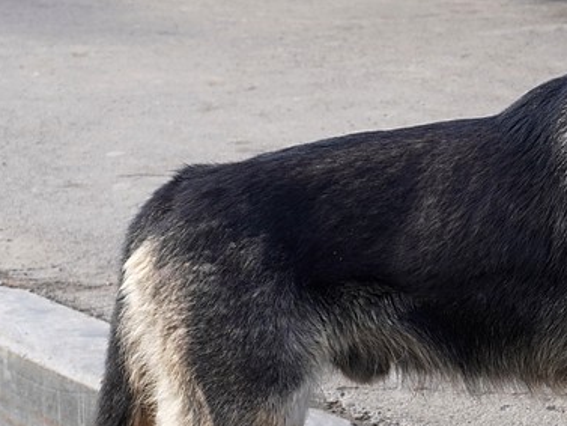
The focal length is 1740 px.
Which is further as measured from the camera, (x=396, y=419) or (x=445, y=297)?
(x=396, y=419)

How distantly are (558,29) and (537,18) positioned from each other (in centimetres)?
29

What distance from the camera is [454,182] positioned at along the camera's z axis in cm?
337

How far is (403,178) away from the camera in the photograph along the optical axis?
3.39 meters

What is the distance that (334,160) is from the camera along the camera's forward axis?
3.44m

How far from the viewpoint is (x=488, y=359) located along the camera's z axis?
3.37m

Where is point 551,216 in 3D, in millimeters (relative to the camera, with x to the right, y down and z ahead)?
(501, 5, 3313)

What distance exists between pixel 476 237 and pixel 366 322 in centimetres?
26

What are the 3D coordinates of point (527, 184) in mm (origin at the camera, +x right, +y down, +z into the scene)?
(461, -55, 3350)

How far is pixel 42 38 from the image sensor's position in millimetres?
8796

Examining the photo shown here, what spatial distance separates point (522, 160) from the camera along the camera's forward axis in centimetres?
338

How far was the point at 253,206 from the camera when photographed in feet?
10.9

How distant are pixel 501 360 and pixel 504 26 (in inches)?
231

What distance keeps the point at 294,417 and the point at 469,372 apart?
365 mm

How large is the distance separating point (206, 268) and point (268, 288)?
0.13 metres

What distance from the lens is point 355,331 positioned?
10.9 ft

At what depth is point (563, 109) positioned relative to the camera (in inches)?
135

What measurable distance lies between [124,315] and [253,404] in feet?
1.17

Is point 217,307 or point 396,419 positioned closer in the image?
point 217,307

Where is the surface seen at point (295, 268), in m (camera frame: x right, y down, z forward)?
(0.02, 0.10, 3.27)
